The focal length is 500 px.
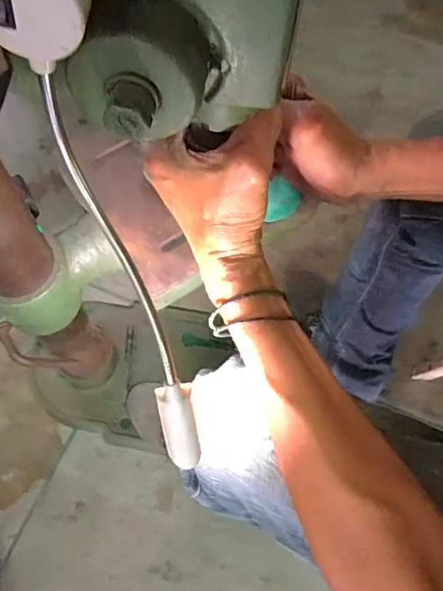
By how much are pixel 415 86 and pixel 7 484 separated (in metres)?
1.242

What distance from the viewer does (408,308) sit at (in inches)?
27.95

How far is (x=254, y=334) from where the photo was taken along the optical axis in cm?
30.1

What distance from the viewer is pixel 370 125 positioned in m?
1.100

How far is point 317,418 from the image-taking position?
285mm

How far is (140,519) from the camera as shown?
0.856 meters

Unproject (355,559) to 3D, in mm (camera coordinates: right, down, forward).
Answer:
(68, 134, 259)

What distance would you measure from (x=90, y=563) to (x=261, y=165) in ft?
2.590

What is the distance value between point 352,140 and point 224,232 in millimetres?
111

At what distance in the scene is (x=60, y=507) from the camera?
0.853m

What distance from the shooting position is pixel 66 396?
2.820 feet

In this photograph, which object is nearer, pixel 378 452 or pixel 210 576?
pixel 378 452

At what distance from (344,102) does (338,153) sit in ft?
3.286

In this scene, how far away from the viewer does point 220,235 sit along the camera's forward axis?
1.024 feet

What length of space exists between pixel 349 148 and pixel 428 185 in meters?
0.068

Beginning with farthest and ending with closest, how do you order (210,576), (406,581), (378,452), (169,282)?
(210,576) → (169,282) → (378,452) → (406,581)

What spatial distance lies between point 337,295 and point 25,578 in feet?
2.237

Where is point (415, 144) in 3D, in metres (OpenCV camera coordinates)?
(0.129, -0.101, 0.349)

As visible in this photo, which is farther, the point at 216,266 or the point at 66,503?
the point at 66,503

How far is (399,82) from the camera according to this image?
1241 millimetres

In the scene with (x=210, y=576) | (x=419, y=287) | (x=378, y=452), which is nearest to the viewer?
(x=378, y=452)

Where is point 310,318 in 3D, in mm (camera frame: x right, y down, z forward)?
(162, 43, 946)

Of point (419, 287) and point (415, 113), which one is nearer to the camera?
point (419, 287)
